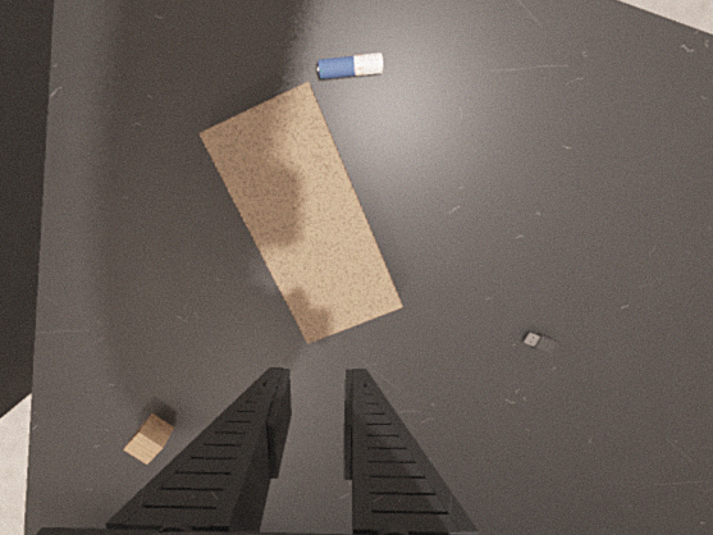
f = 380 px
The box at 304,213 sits 32 cm from the camera.
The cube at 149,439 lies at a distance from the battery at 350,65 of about 40 cm.
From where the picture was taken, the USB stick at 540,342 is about 39 cm away.
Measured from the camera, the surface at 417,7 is 30 cm away.
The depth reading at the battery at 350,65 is 29 cm.
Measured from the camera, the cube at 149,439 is 39 cm away.
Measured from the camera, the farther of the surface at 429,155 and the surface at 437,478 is the surface at 429,155.
